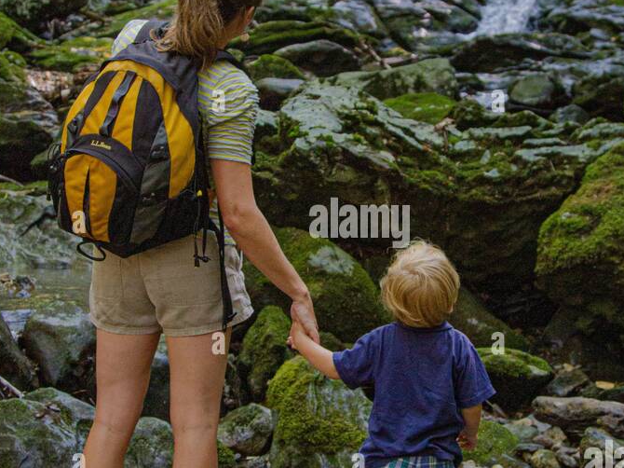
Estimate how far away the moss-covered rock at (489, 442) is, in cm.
630.1
